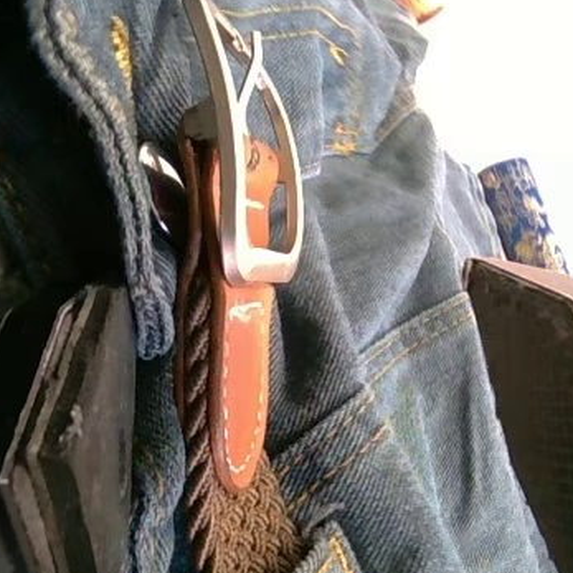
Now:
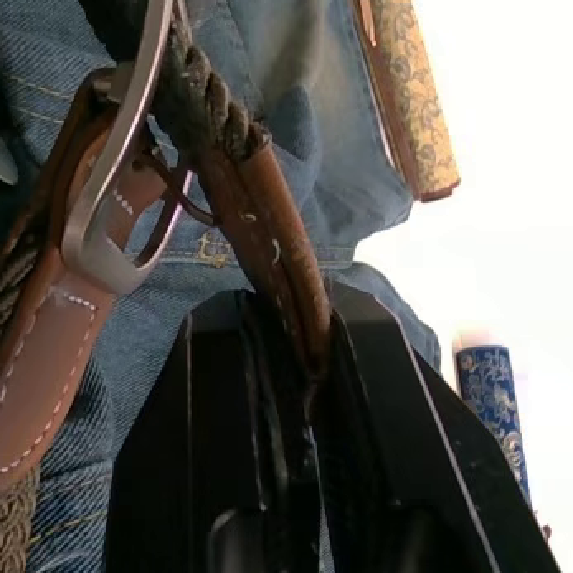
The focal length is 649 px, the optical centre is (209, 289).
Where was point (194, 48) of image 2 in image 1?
moved
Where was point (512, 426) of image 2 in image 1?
[548, 230]
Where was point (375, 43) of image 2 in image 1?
out of view
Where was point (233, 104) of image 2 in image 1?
moved
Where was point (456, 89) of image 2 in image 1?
out of view
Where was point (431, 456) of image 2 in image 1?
on the gripper
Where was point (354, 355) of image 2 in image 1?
on the gripper
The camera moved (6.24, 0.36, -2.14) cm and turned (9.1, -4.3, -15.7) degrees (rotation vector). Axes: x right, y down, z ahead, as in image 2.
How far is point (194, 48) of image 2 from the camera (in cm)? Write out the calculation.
Same point in image 1: it moved, so can't triangulate
Estimated depth ≈ 7.3 cm
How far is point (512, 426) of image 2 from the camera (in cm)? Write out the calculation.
Same point in image 1: (548, 230)
Lens distortion: small
Corrected for the turn = (548, 230) rotated by (-9.1, 4.3, 15.7) degrees = (605, 438)
Shift in x = 605 - 512 = 93 px
Pixels from centre = 605 - 209 = 396 px
Depth = (focal length · move right - pixels from centre · move ahead) / shift = (649 · 6.24 - 396 · (-2.14)) / 93 = (4049.76 - (-847.44)) / 93 = 4897.2 / 93 = 52.7 cm
